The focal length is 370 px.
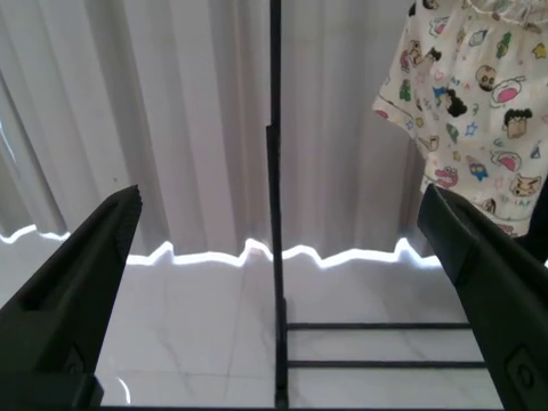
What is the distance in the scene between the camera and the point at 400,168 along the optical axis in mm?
1343

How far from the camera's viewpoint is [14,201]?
61.11 inches

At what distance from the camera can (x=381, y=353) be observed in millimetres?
1137

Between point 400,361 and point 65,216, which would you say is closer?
point 400,361

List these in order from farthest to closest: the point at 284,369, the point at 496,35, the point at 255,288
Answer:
the point at 255,288
the point at 284,369
the point at 496,35

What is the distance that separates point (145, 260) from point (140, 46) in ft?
2.640

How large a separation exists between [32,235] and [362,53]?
155.1 cm

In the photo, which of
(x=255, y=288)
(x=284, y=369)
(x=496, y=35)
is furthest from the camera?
(x=255, y=288)

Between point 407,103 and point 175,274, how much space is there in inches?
39.33

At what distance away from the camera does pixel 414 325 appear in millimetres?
1206

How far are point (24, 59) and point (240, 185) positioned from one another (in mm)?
812

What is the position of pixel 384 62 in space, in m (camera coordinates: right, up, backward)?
(0.335, 0.436, -1.147)

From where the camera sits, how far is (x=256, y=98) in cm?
122.0

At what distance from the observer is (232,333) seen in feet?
3.921

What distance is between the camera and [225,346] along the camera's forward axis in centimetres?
115.8

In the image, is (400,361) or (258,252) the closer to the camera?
(400,361)

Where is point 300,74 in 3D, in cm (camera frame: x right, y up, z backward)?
(8.5, 41.3, -117.8)

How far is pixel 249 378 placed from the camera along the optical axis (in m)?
1.068

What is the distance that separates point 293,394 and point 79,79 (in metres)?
1.151

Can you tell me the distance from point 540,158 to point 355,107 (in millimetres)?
635

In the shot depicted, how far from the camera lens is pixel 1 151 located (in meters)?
1.414

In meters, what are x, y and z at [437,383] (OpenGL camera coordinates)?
(0.460, -0.500, -1.059)

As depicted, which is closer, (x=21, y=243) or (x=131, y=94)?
(x=131, y=94)
